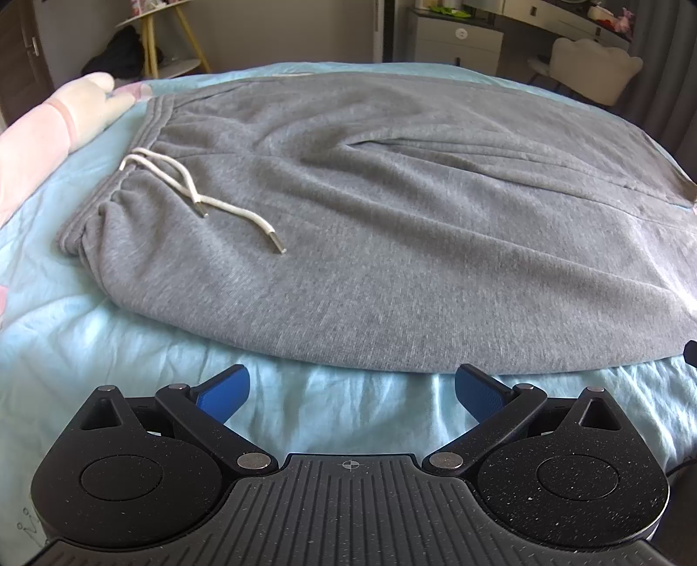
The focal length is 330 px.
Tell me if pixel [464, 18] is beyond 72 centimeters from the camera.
yes
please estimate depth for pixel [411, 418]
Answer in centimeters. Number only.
17.0
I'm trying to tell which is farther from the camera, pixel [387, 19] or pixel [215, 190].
pixel [387, 19]
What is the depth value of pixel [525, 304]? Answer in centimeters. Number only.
20.8
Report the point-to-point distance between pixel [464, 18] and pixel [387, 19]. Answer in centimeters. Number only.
35.6
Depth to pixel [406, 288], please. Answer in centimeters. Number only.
21.7
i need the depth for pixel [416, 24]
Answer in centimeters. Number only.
101.7
